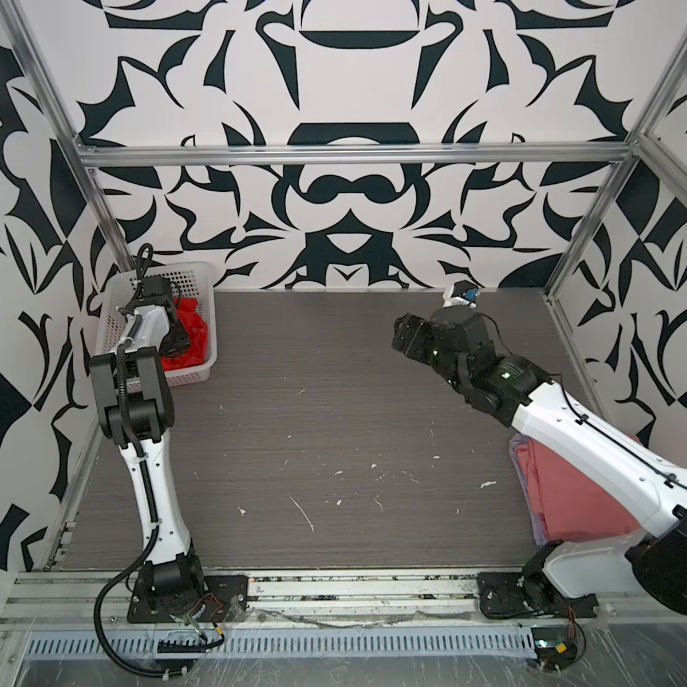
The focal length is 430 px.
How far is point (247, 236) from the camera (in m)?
1.134
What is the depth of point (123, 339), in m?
0.656
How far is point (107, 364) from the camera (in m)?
0.621
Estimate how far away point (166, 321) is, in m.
0.805
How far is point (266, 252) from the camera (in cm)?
117.4
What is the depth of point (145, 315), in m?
0.760
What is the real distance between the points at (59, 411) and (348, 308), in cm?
74.3
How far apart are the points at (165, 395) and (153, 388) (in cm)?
3.8
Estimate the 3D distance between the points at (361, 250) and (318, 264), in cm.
13.4
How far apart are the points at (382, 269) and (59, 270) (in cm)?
78.7
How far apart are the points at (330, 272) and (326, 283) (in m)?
0.045
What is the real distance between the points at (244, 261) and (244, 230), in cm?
10.1
